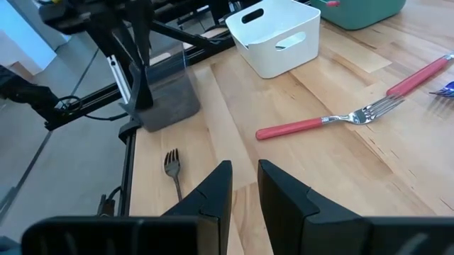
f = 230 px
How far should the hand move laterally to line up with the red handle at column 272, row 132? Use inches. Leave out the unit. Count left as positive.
-2.3
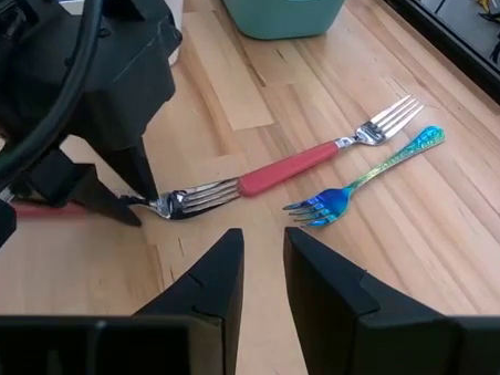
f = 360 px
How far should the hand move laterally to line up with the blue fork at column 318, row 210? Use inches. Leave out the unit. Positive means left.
-2.1
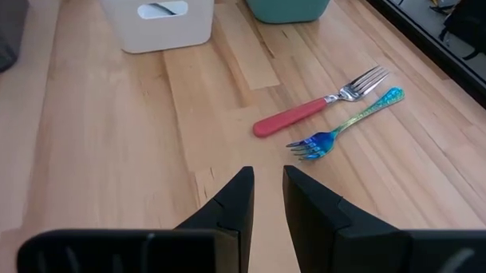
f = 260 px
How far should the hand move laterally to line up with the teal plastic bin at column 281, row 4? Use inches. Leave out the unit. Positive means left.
-1.6
